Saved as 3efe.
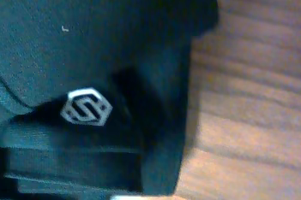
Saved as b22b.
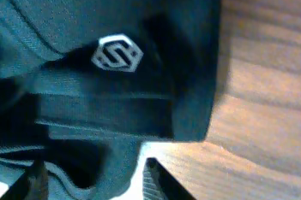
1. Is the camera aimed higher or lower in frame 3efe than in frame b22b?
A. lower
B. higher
B.
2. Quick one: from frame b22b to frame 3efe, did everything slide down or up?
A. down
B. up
A.
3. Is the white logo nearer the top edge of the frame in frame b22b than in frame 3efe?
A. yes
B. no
A.
